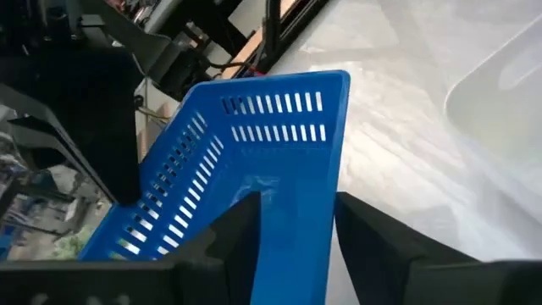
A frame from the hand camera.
Between pixel column 38, row 236 and pixel column 363, row 191, the one closer to the camera is pixel column 363, row 191.
Pixel column 129, row 224 and pixel column 38, row 236 are 4.368 meters apart.
In this photo, of pixel column 94, row 118 and pixel column 350, row 287, the more distant one is pixel column 350, row 287.
Of pixel column 419, row 32 and pixel column 472, row 130, the more distant from the viewpoint is pixel column 419, row 32.
From the lens, pixel column 129, row 224 is about 0.141 meters away.
The distance from pixel column 419, row 32 to pixel column 350, row 287 is 0.274 meters.
